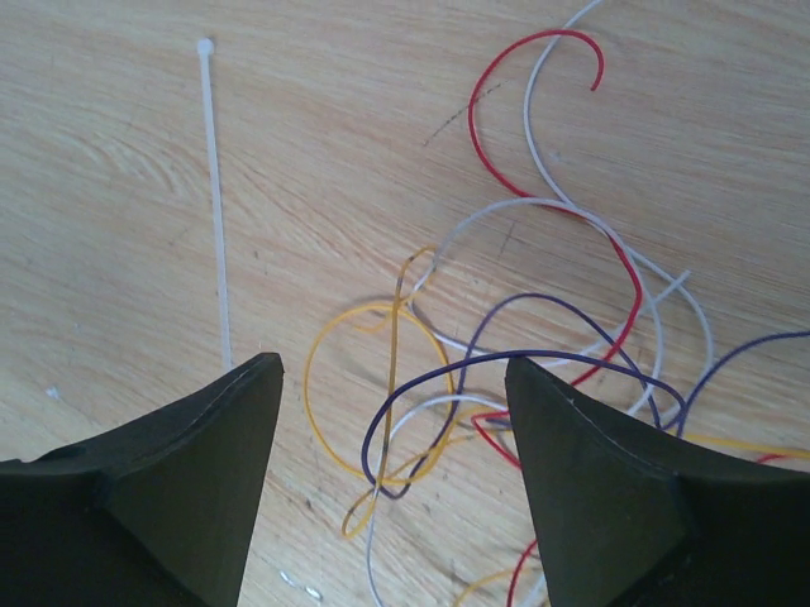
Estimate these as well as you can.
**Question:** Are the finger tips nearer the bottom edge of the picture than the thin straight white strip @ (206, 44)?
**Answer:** yes

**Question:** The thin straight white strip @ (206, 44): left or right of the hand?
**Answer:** left

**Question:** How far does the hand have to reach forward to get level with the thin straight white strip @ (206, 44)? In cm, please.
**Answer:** 19.9 centimetres

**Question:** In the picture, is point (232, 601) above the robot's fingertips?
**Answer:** no

